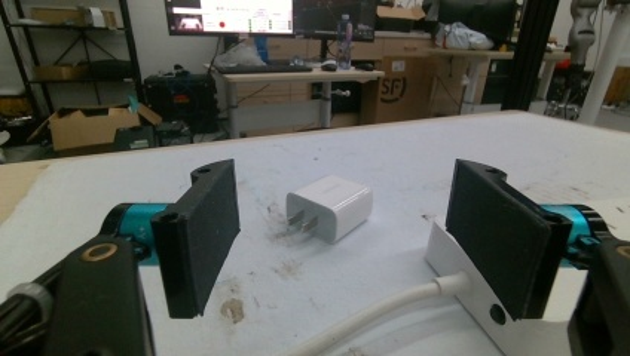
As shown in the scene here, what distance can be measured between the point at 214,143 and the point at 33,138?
259.7cm

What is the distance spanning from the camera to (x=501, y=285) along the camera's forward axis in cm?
8.3

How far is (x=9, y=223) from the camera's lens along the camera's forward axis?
241 millimetres

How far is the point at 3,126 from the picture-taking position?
88.71 inches

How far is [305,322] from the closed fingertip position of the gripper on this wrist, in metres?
0.09

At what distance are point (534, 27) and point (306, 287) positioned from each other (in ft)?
5.10

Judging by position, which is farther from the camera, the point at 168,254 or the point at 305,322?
the point at 305,322

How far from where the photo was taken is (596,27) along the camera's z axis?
8.087ft

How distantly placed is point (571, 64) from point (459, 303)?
3281 millimetres

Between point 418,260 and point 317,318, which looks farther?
point 418,260

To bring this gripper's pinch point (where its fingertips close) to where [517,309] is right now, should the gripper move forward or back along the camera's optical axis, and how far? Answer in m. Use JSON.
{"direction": "back", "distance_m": 0.037}

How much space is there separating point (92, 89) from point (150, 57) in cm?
51.9

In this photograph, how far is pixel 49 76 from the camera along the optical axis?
2368 mm

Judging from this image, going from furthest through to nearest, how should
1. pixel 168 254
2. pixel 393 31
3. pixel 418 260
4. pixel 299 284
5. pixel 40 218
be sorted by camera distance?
1. pixel 393 31
2. pixel 40 218
3. pixel 418 260
4. pixel 299 284
5. pixel 168 254

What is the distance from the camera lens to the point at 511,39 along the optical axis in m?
2.40

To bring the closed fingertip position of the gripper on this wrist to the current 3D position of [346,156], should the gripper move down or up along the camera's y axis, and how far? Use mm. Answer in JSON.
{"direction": "up", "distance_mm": 34}

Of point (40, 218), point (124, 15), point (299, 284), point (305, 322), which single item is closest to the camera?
point (305, 322)

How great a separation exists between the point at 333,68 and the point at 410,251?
4.943 ft

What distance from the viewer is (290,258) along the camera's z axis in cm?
21.1

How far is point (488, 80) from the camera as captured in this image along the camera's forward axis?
2.66 metres

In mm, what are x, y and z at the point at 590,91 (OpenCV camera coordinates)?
(2071, -655, 2408)

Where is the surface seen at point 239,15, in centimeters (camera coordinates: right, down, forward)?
(-36.5, -78.6, 155.0)

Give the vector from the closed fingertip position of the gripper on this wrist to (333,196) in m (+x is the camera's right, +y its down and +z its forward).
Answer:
(0.003, 0.006, 0.119)

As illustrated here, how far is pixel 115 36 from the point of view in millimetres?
2479

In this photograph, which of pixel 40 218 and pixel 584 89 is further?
pixel 584 89

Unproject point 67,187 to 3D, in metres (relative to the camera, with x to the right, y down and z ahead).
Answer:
(-0.230, 0.009, 0.297)

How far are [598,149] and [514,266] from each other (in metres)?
0.50
